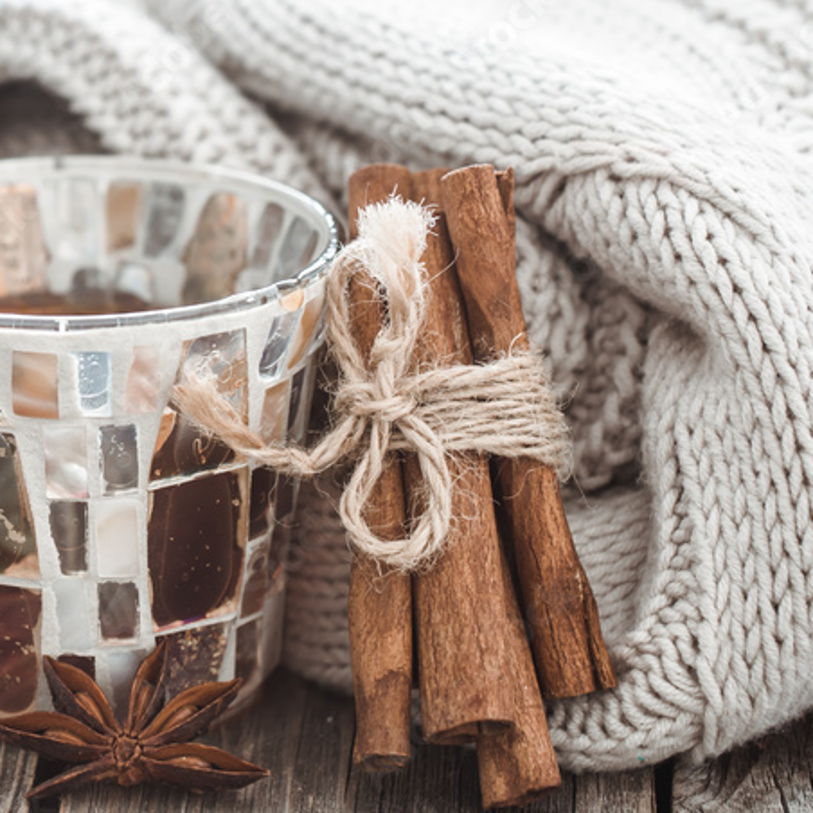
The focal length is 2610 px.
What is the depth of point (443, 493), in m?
0.429
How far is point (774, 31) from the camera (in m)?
0.493
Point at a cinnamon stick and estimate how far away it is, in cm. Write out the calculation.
Position in the image: (366, 572)
Edges: (366, 168), (387, 767)
Span in the image = √((387 − 366)² + (767 − 168)²) = 599 px
True span ≈ 10.0 cm
Distance from the camera = focal length × true span / span in the image = 2610 × 10.0 / 599 = 43.6 cm
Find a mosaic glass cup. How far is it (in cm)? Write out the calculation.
Position in the image: (72, 416)
Edges: (45, 702), (72, 157)
Span in the image = √((72 − 45)² + (702 − 157)²) = 546 px
True span ≈ 9.3 cm
Distance from the camera = focal length × true span / span in the image = 2610 × 9.3 / 546 = 44.5 cm
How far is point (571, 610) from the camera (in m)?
0.432
